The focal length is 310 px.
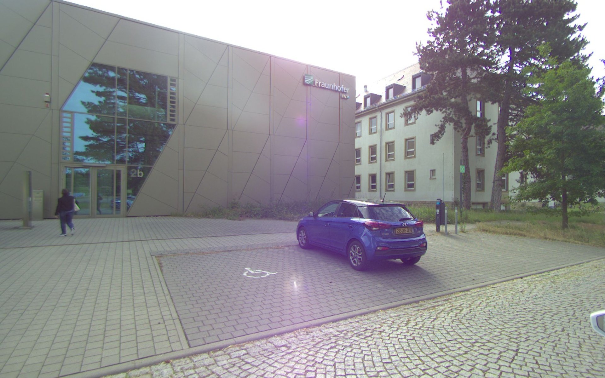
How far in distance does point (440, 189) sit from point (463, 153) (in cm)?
567

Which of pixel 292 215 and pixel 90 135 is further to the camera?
pixel 90 135

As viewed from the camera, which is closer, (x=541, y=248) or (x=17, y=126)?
(x=541, y=248)

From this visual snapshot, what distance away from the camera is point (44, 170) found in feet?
46.7

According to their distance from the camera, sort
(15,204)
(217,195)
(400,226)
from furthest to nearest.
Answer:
(217,195) > (15,204) > (400,226)

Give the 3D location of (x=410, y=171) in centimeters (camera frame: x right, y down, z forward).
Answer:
(1358, -244, 3988)

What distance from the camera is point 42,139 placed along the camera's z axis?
46.7 feet

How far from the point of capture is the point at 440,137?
3038cm

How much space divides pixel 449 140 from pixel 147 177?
2600 centimetres

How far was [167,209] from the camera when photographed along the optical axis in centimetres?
1687

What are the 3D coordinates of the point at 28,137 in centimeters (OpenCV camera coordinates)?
(-1243, -232, 1395)

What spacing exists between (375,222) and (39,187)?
15.6 metres

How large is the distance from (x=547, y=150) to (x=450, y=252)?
7.83 meters

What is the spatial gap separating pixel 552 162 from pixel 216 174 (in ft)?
54.5

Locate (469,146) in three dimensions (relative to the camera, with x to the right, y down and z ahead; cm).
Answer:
(1639, -431, 3077)

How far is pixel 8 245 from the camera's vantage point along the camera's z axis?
26.2 feet

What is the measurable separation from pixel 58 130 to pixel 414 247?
647 inches

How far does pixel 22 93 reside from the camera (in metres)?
13.9

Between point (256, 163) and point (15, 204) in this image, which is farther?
point (256, 163)

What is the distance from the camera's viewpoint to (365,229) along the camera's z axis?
651 cm

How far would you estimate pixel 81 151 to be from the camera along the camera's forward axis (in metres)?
32.3

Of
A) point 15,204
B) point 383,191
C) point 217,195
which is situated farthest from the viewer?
point 383,191

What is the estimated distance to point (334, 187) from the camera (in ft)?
73.6
